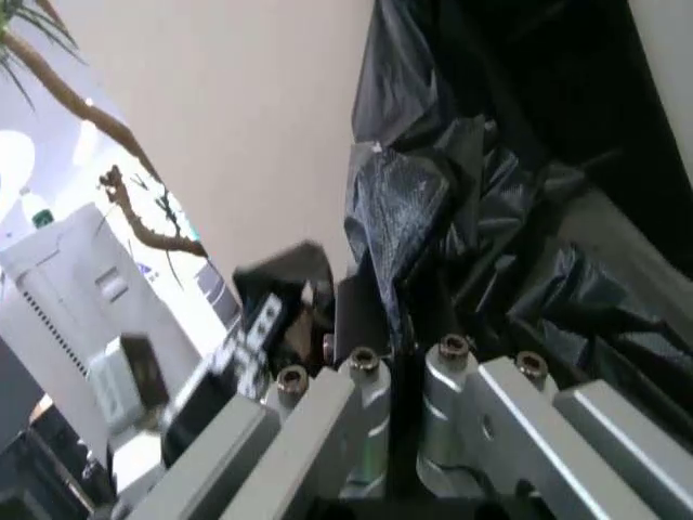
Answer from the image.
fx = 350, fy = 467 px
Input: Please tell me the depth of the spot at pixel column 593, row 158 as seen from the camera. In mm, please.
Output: Approximately 342 mm.
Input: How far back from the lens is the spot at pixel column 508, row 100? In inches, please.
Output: Approximately 13.8 in.
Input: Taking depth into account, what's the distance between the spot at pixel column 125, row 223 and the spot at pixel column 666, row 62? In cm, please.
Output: Approximately 133.0 cm.
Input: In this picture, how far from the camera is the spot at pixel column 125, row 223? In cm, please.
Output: Approximately 116.0 cm.
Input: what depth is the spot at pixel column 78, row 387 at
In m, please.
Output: Approximately 1.071 m.
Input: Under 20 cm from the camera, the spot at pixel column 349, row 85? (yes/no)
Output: No.
